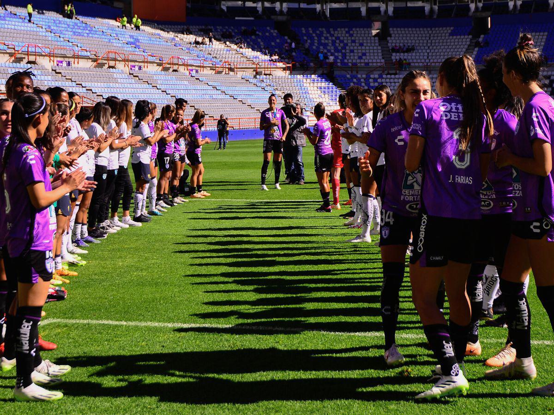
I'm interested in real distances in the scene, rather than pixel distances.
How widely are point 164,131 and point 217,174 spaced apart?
29.9ft

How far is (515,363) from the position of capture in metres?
4.21

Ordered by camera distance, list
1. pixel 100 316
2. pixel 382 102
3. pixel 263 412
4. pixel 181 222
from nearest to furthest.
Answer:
pixel 263 412 < pixel 100 316 < pixel 382 102 < pixel 181 222

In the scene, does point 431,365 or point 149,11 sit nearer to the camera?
point 431,365

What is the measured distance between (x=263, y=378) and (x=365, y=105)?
5587 millimetres

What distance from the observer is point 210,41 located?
173 ft

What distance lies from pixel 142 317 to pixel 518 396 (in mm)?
3451

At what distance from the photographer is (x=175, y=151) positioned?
44.2ft

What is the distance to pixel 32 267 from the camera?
3.98 meters

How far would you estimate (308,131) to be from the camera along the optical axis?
41.9 ft

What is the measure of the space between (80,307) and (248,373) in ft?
8.28

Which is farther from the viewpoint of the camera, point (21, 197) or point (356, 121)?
point (356, 121)

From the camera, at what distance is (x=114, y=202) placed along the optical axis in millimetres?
10523

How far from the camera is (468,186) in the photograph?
3787 millimetres

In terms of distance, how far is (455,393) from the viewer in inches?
152

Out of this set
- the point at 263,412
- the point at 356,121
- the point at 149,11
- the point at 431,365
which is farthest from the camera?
the point at 149,11

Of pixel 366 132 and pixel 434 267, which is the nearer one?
pixel 434 267

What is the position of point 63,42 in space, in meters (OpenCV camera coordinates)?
(-14.45, -11.22, 39.78)

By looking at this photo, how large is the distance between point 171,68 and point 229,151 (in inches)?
656

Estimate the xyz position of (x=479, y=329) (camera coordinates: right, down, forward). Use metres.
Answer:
(1.84, 1.11, 5.33)

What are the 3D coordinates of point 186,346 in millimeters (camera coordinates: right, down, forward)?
(-764, 1172, 4941)

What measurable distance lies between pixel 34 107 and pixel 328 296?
3661 mm

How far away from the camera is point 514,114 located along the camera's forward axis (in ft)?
14.7
